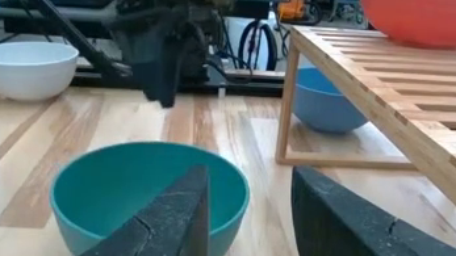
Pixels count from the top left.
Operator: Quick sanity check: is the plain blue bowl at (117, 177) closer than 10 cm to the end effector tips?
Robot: No.
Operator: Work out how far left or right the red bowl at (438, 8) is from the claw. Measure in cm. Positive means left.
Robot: -17.4
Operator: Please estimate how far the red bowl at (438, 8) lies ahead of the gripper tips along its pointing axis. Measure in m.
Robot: 0.262
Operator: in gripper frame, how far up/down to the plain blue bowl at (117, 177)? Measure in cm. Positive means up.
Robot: -13.1
